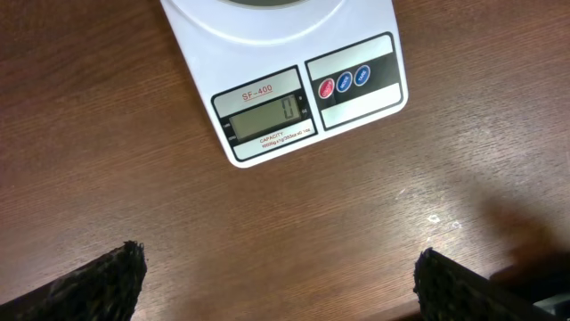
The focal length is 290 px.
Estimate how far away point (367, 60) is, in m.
0.217
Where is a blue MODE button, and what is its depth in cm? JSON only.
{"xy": [362, 72], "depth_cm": 22.0}
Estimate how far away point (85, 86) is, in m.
0.222
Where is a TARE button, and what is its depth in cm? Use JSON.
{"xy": [327, 85], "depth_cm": 21.9}
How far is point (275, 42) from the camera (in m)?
0.203
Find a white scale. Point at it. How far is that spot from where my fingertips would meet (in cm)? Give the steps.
Where the fingertips would meet: at (282, 263), depth ≈ 9.5 cm
White scale: at (296, 61), depth ≈ 21.0 cm
Forward = object depth - fingertip depth = 21.0 - 9.5 = 11.5 cm
Right of the fingertips ≈ 0.9 cm
Down from the fingertips ≈ -10.6 cm
Total distance = √(forward² + right² + down²) = √(11.5² + 0.9² + (-10.6)²) = 15.7 cm
